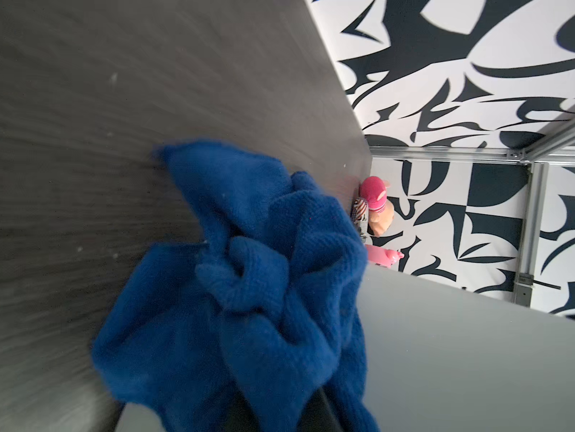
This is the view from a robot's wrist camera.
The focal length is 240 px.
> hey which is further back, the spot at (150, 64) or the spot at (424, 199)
the spot at (424, 199)
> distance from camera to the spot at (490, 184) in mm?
approximately 777 mm
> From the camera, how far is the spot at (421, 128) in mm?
approximately 673 mm
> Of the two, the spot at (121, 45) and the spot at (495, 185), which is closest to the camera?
the spot at (121, 45)
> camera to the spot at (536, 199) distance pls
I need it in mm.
approximately 719 mm
